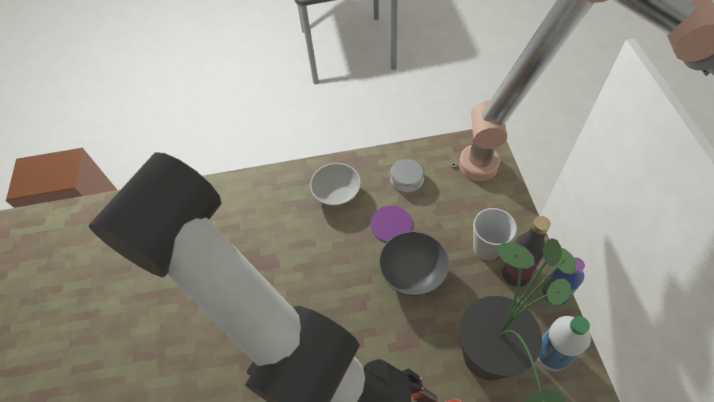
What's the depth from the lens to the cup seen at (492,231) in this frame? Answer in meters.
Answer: Approx. 1.155 m
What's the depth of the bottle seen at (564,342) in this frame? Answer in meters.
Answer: Approx. 0.897 m
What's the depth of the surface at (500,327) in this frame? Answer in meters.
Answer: Approx. 0.925 m
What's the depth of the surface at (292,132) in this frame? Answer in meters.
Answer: Approx. 2.230 m
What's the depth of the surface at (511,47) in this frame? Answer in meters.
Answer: Approx. 2.443 m
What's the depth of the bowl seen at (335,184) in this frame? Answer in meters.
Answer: Approx. 1.275 m
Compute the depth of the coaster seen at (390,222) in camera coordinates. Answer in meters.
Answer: Approx. 1.207 m
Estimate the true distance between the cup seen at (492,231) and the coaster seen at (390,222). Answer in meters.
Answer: Approx. 0.238 m
